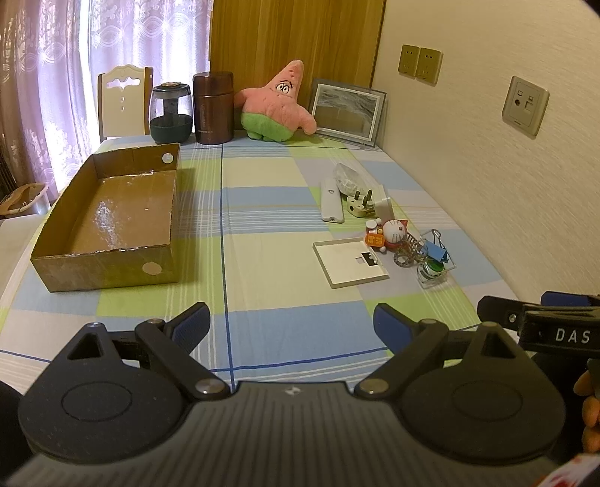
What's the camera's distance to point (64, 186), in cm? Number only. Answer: 144.2
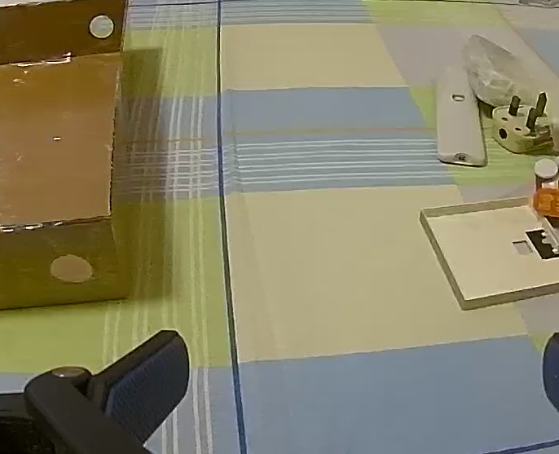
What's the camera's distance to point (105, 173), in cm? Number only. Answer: 44.9
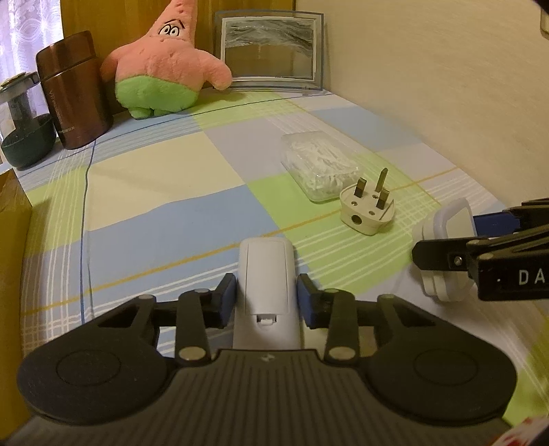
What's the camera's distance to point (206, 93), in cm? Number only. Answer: 45.0
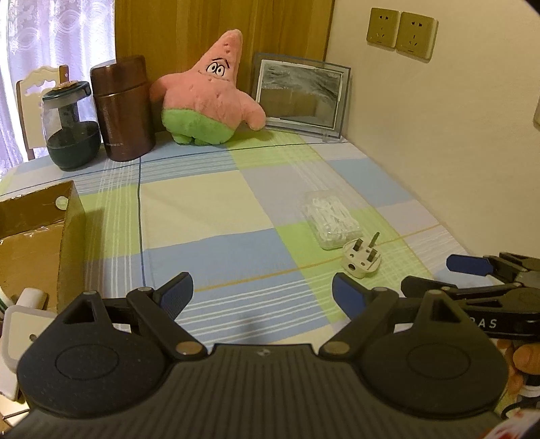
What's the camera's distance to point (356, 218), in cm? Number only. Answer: 35.8
